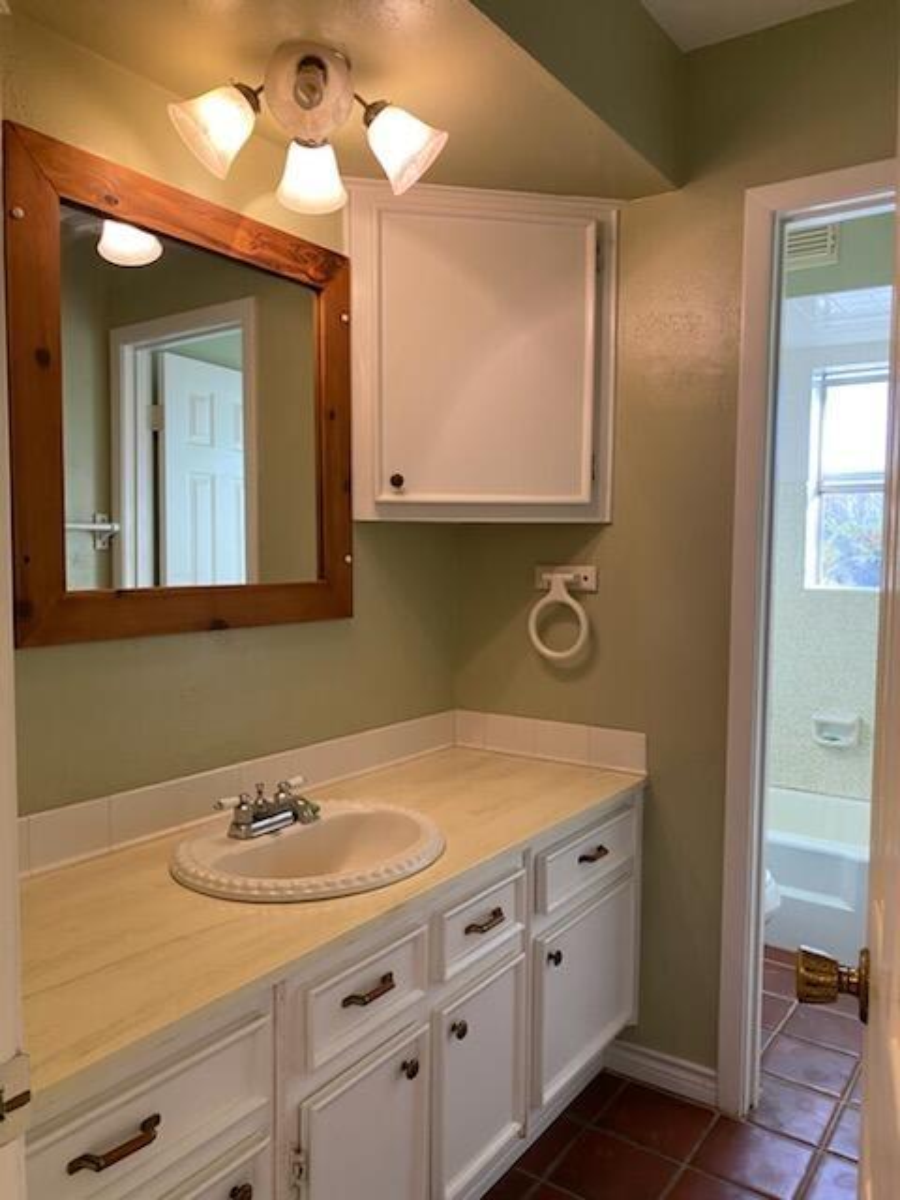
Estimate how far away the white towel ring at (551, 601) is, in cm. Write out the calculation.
Edges: (558, 571), (558, 665)
Physical size ≈ 25.0 cm
Size in the image = 665 - 571 = 94 px
Focal length ≈ 870 px
Distance = focal length × physical size / size in the image = 870 × 25.0 / 94 = 231.4 cm
